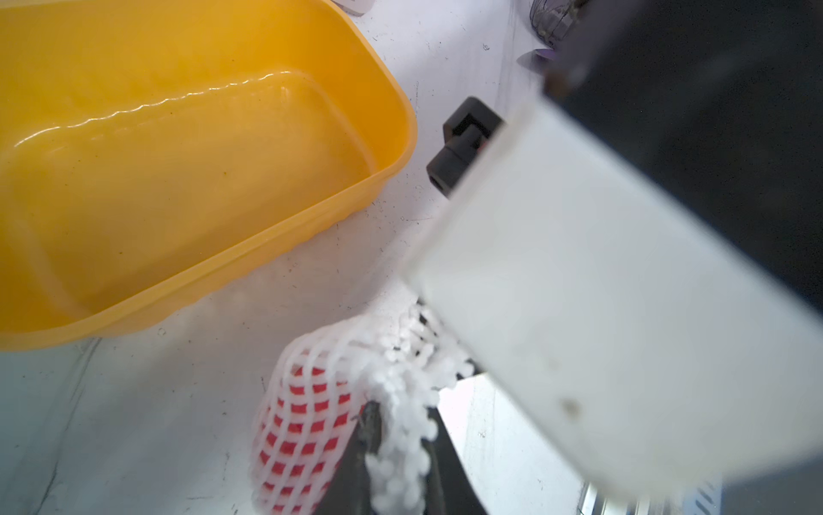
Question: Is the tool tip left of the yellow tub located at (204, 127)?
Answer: no

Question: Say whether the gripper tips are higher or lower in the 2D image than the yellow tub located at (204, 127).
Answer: The gripper tips are lower in the 2D image.

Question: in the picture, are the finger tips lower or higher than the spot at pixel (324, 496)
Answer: In the picture, the finger tips appear higher than the spot at pixel (324, 496).

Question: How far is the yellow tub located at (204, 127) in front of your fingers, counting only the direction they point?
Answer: Around 17.0 cm forward.

